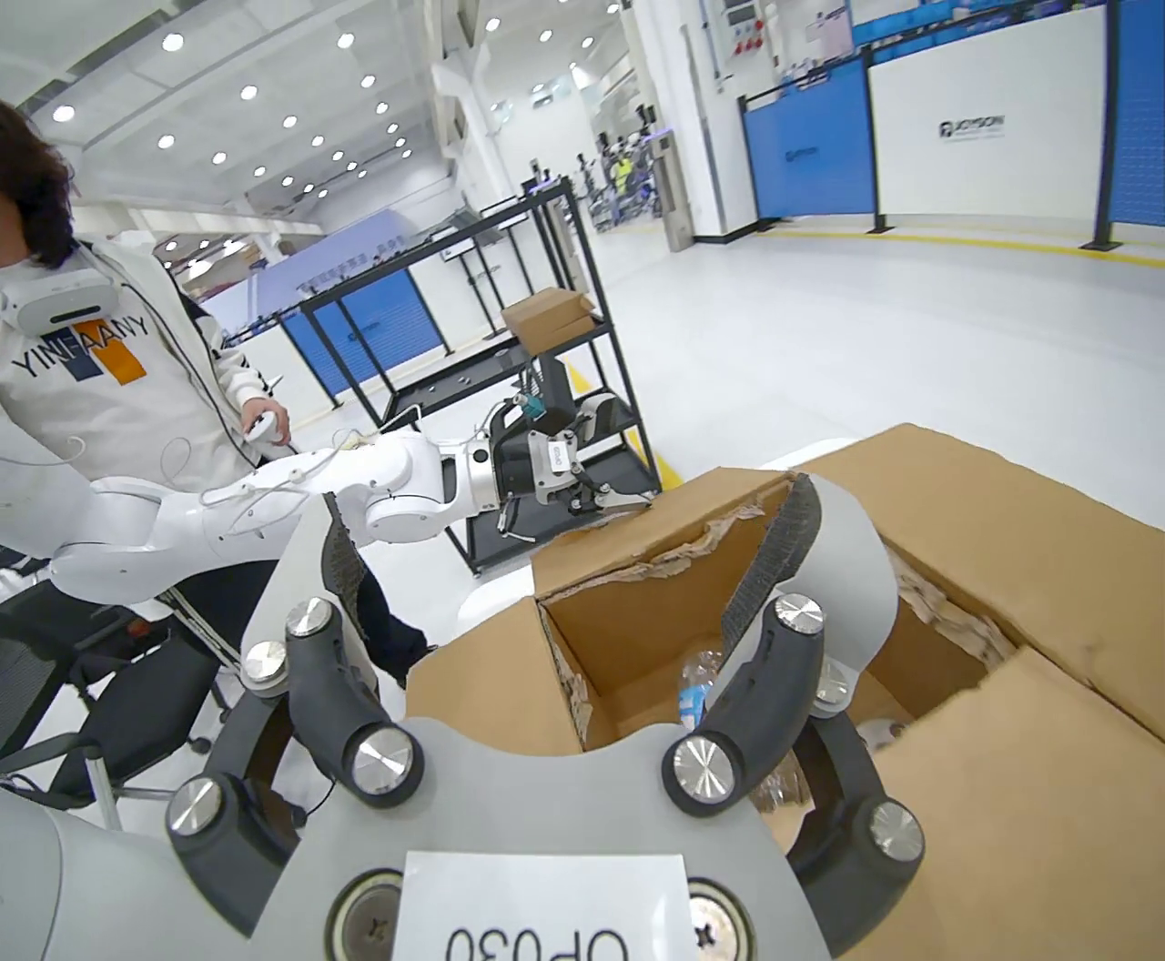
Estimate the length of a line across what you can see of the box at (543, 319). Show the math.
Physical size ~ 24.5 cm
Endpoints: (514, 333), (588, 300)
Apparent size = sqrt((588 - 514)**2 + (333 - 300)**2) = 81 px
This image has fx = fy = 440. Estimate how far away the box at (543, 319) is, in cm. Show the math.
Distance from the camera = focal length * physical size / apparent size = 440 * 24.5 / 81 = 133.1 cm
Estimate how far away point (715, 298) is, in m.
3.01
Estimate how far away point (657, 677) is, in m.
0.42
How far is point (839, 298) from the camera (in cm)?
231.1
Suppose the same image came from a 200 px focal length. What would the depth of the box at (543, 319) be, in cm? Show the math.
Distance from the camera = focal length * physical size / apparent size = 200 * 24.5 / 81 = 60.5 cm
